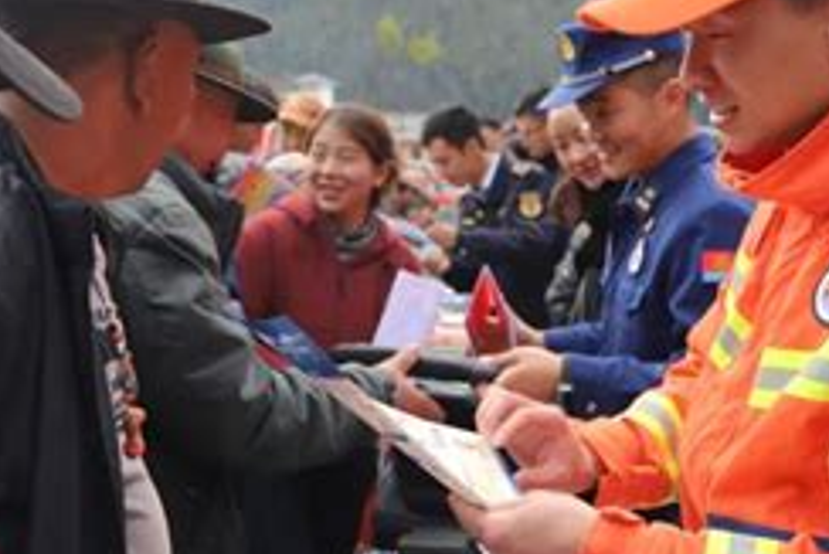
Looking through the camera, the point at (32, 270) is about 2.0 metres away.
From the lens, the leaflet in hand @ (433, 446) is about 2.1 metres away.
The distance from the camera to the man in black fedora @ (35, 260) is 2.0 metres.
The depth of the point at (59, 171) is 2.1 metres.
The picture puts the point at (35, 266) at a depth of 2.0 metres.
